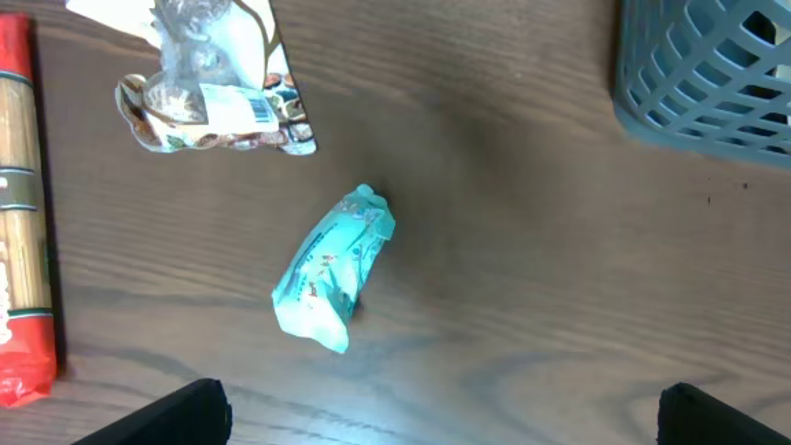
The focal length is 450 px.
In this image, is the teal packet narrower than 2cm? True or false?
False.
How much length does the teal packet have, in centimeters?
Approx. 12.6cm.
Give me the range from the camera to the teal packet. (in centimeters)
Approx. 29.1cm.
